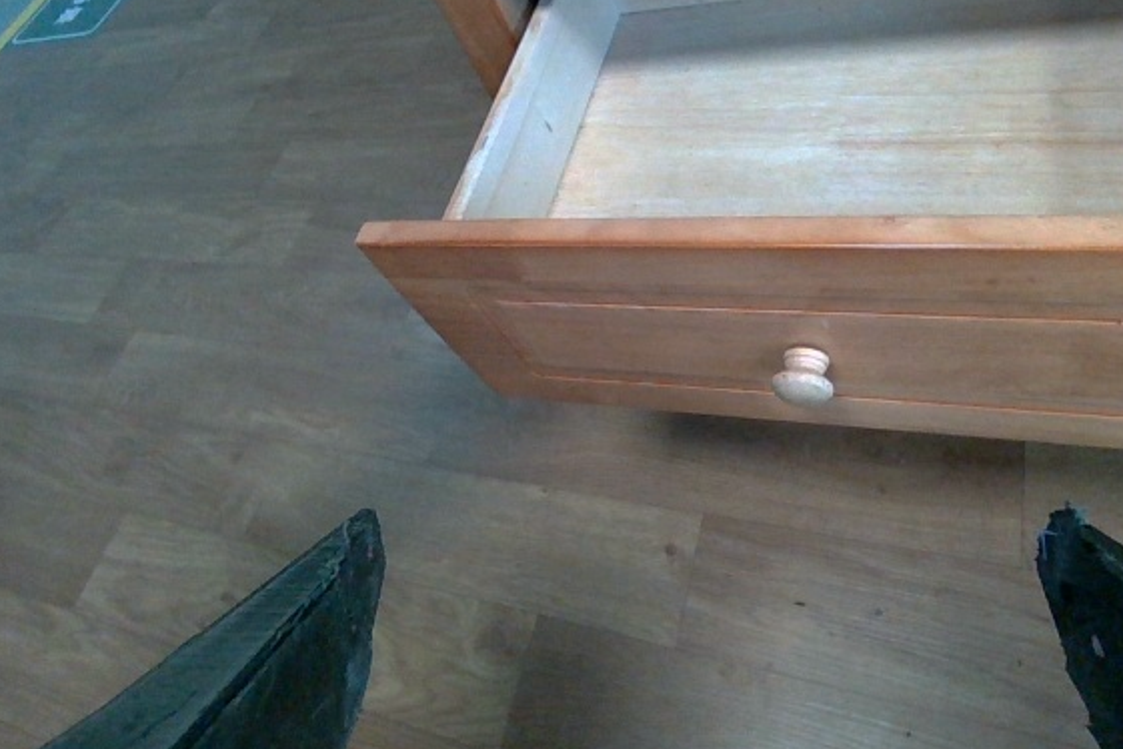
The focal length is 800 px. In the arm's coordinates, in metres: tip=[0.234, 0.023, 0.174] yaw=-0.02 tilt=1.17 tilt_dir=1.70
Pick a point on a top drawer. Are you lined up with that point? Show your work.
Top drawer: pixel (789, 231)
Spot straight below the gripper: below the image
Error right in the image: about 0.011 m
Error up in the image: about 0.148 m
Image right, in the arm's axes = (cos(yaw), sin(yaw)) = (cos(-0.02), sin(-0.02)) = (1.000, -0.020)
Image up, in the arm's axes = (-sin(yaw), cos(yaw)) = (0.020, 1.000)
Move = error right * image right + error up * image up = 0.011 * (1.000, -0.020) + 0.148 * (0.020, 1.000) = (0.014, 0.148) m
New position = tip + move = (0.234, 0.023) + (0.014, 0.148) = (0.248, 0.171) m
Length of the move = sqrt(0.014^2 + 0.148^2) = 0.149 m
Lined up (within 0.02 m)? 0.149 >= 0.02, so no
